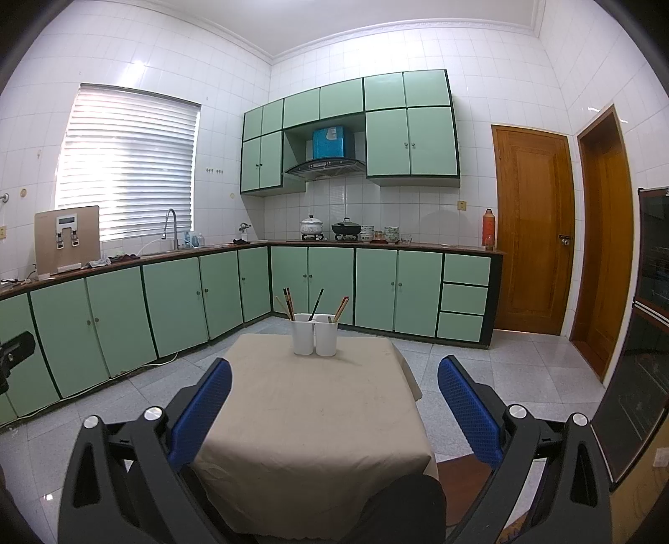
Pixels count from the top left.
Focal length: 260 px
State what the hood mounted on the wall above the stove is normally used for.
It draws away smoke, steam and smells from cooking.
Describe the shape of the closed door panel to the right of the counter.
It is a tall, upright rectangle.
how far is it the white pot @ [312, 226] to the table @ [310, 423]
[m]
2.23 metres
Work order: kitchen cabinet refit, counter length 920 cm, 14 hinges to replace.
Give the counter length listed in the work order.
920 cm
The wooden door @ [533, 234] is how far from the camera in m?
1.87 metres
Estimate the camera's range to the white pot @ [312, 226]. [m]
2.55 metres
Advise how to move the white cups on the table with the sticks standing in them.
Keep them upright and lift them slowly so the sticks don't fall out.
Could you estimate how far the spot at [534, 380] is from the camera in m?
1.27 metres
